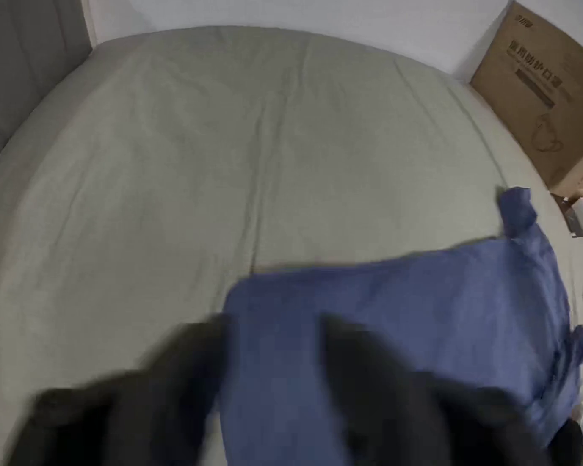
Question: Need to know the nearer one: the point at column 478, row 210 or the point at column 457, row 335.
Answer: point at column 457, row 335

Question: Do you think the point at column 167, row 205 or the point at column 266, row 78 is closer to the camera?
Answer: point at column 167, row 205

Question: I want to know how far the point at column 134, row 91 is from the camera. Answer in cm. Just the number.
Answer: 31.5

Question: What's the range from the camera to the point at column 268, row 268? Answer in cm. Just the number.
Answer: 21.6

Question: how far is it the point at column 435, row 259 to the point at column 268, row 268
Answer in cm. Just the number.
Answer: 19.1

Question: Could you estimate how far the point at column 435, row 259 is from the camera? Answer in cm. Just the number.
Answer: 24.9

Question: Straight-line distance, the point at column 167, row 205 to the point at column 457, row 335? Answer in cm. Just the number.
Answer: 31.4

